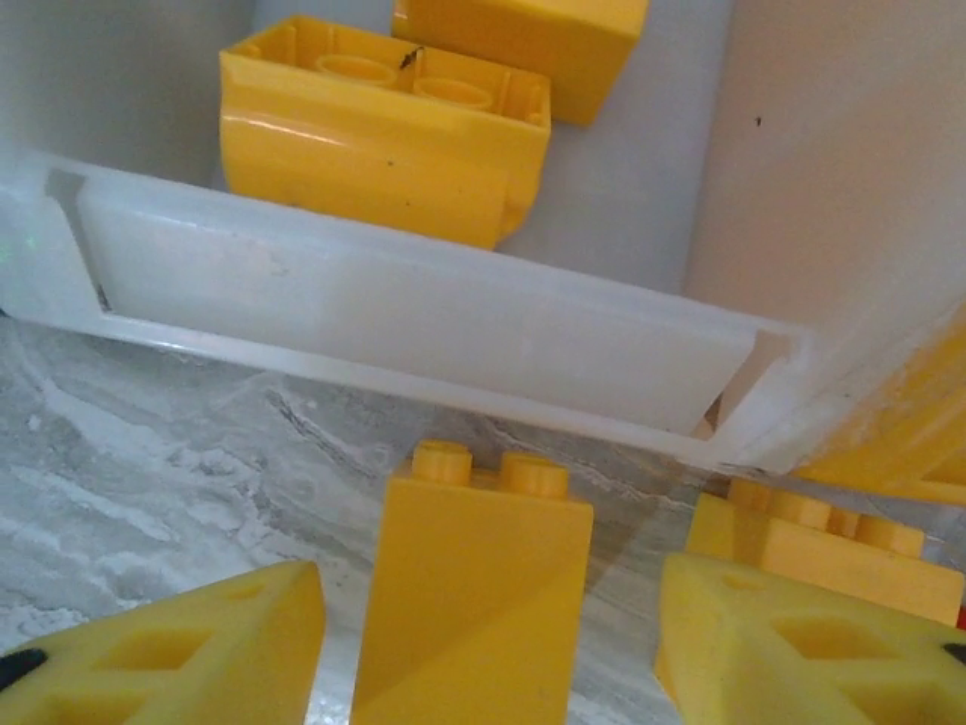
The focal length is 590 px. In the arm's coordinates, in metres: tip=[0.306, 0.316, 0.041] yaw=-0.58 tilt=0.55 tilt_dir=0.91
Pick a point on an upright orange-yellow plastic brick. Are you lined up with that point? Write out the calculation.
Upright orange-yellow plastic brick: at (480, 589)
Going straight down, the gripper lands at: (491, 586)
Gap right in the picture ~ -0.002 m
Gap up in the picture ~ 0.001 m
Picture right, in the arm's axes = (cos(yaw), sin(yaw)) = (cos(-0.58), sin(-0.58)) = (0.836, -0.548)
Picture up, in the arm's axes = (-sin(yaw), cos(yaw)) = (0.548, 0.836)
Move = gap right * picture right + gap up * picture up = -0.002 * (0.836, -0.548) + 0.001 * (0.548, 0.836) = (-0.001, 0.002) m
New position = tip + move = (0.306, 0.316) + (-0.001, 0.002) = (0.305, 0.318) m
Distance to move = sqrt((-0.001)**2 + 0.002**2) = 0.002 m
Lined up (within 0.02 m)? 0.002 < 0.02, so yes
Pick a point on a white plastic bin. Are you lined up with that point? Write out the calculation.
White plastic bin: at (408, 325)
Going straight down, the gripper lands at: (491, 586)
Gap right in the picture ~ -0.011 m
Gap up in the picture ~ 0.041 m
Picture right, in the arm's axes = (cos(yaw), sin(yaw)) = (cos(-0.58), sin(-0.58)) = (0.836, -0.548)
Picture up, in the arm's axes = (-sin(yaw), cos(yaw)) = (0.548, 0.836)
Move = gap right * picture right + gap up * picture up = -0.011 * (0.836, -0.548) + 0.041 * (0.548, 0.836) = (0.013, 0.040) m
New position = tip + move = (0.306, 0.316) + (0.013, 0.040) = (0.319, 0.356) m
Distance to move = sqrt(0.013**2 + 0.040**2) = 0.042 m
Lined up (within 0.02 m)? 0.042 >= 0.02, so no
